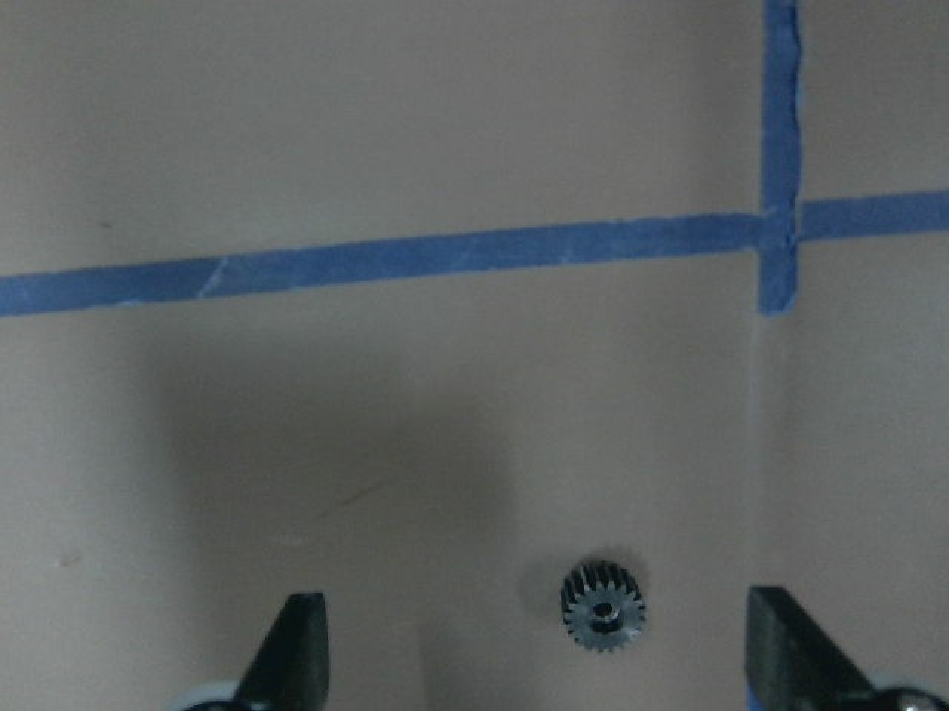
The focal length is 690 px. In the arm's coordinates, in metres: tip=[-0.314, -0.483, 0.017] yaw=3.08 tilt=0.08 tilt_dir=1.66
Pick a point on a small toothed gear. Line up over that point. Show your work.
Small toothed gear: pixel (601, 600)
Going straight down, the gripper lands at: (523, 549)
Error right in the image ≈ 0.021 m
Error up in the image ≈ -0.012 m
Image right, in the arm's axes = (cos(yaw), sin(yaw)) = (cos(3.08), sin(3.08)) = (-0.998, 0.062)
Image up, in the arm's axes = (-sin(yaw), cos(yaw)) = (-0.062, -0.998)
Move = error right × image right + error up × image up = 0.021 × (-0.998, 0.062) + (-0.012) × (-0.062, -0.998) = (-0.020, 0.013) m
New position = tip + move = (-0.314, -0.483) + (-0.020, 0.013) = (-0.334, -0.470) m
Length of the move = √((-0.020)² + 0.013²) = 0.024 m
Lined up to begin with (within 0.02 m)? 0.024 ≥ 0.02, so no
